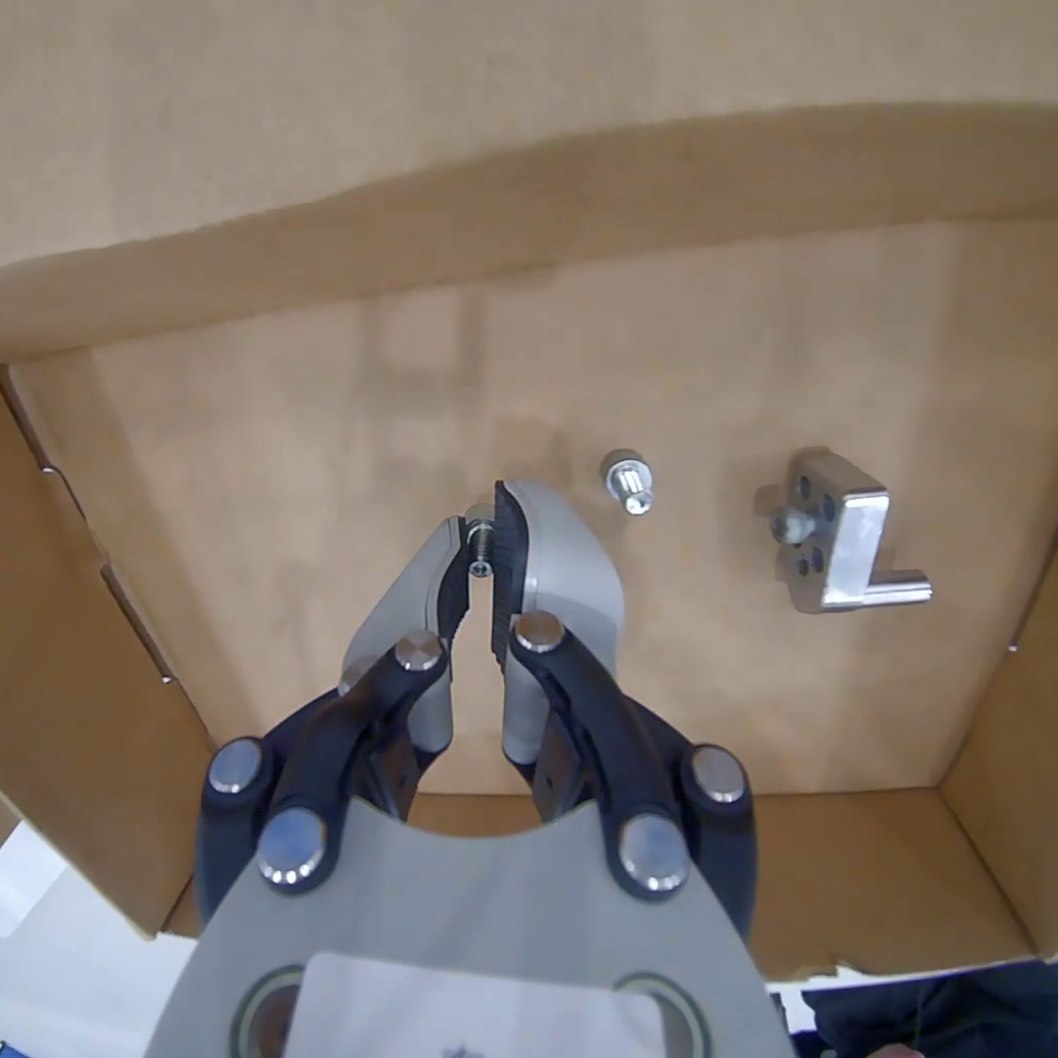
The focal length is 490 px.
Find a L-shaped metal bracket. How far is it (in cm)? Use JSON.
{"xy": [839, 545], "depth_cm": 11.6}
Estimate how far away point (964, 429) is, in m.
0.120
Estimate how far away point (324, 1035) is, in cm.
4.3
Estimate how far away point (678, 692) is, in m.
0.169
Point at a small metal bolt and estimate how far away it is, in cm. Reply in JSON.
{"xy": [482, 548], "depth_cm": 12.3}
